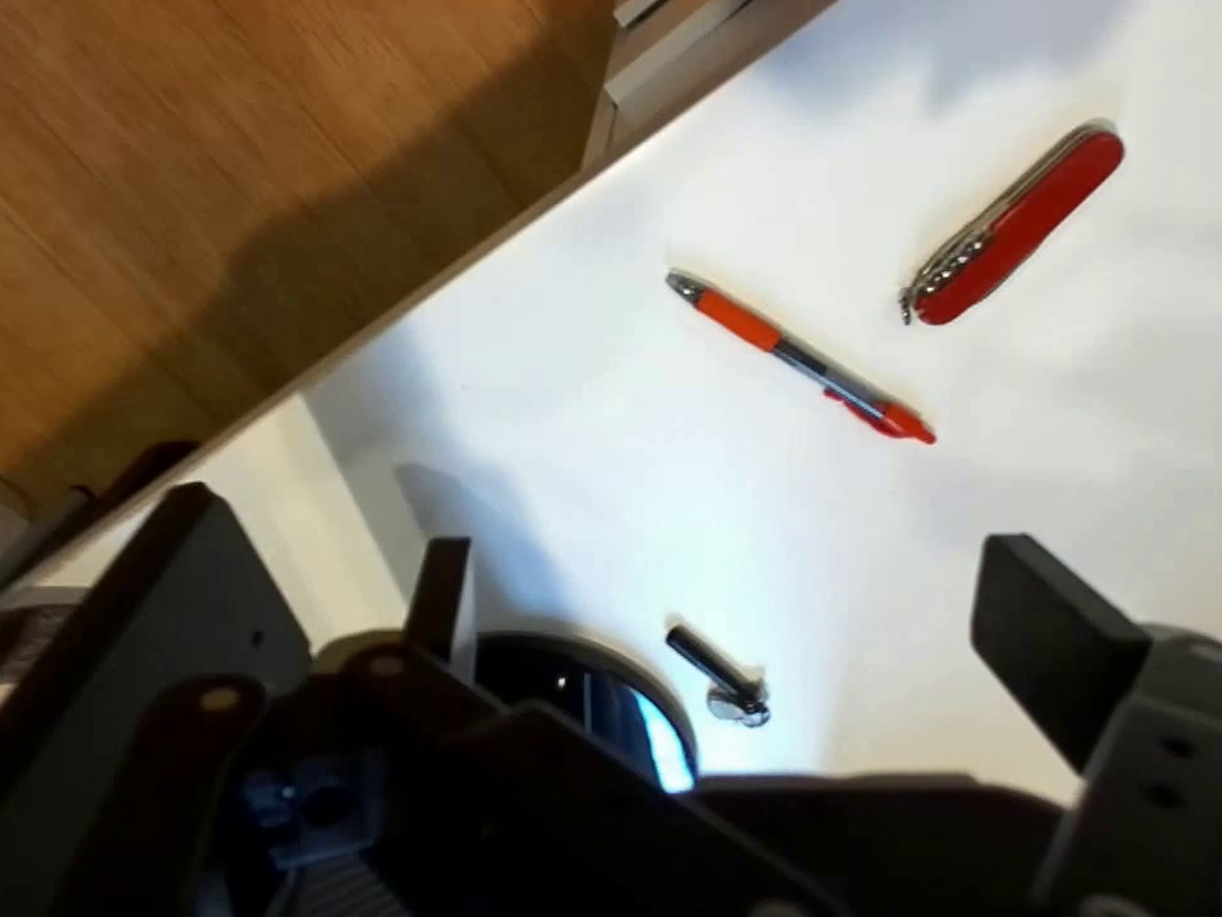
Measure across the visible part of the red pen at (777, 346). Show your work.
True size ≈ 14.2 cm
Endpoints: (665, 278), (932, 442)
Size in the image = √((932 − 665)² + (442 − 278)²) = 313 px
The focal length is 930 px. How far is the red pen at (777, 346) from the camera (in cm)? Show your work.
Depth = focal length × true size / size in the image = 930 × 14.2 / 313 = 42.2 cm
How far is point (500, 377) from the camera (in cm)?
42.5
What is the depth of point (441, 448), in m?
0.450
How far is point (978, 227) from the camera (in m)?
0.363
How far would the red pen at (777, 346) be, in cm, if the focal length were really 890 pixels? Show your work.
Depth = focal length × true size / size in the image = 890 × 14.2 / 313 = 40.4 cm
